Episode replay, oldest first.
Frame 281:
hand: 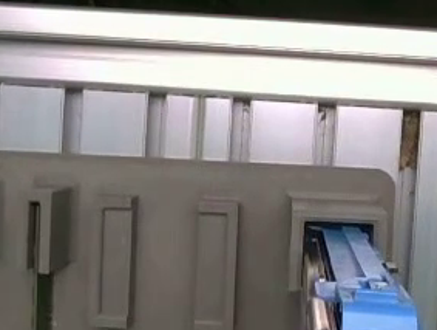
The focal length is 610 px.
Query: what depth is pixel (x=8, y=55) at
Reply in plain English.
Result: It's roughly 298 mm from the lens.
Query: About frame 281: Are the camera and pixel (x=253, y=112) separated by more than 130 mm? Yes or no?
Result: Yes.
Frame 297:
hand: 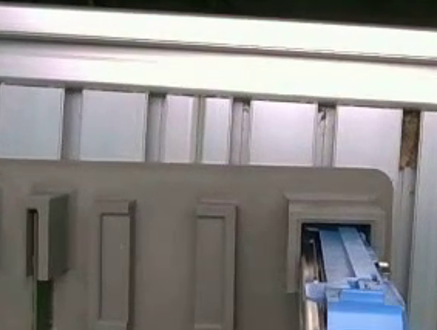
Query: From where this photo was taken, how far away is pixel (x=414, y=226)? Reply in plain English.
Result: The depth is 280 mm.
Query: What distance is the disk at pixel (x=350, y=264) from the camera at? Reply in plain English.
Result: 187 mm.
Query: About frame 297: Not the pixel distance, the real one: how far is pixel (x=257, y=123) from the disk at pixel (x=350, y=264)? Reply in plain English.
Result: Straight line: 113 mm.
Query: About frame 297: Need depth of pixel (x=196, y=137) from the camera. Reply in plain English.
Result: The depth is 290 mm.
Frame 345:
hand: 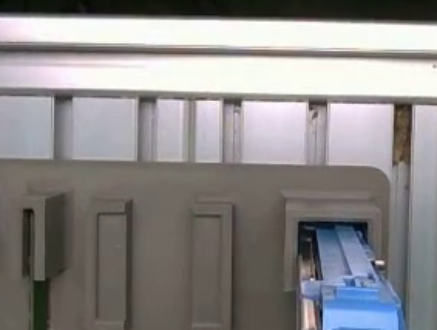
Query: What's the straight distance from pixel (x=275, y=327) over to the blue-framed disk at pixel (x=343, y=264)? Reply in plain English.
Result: Around 107 mm.
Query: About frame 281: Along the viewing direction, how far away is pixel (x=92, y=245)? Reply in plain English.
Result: It's 281 mm away.
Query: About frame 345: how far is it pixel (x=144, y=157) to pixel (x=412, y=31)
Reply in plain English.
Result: ~138 mm
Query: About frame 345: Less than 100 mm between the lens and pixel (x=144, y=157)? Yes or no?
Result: No.
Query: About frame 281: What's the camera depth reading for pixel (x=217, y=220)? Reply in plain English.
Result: It's about 274 mm away.
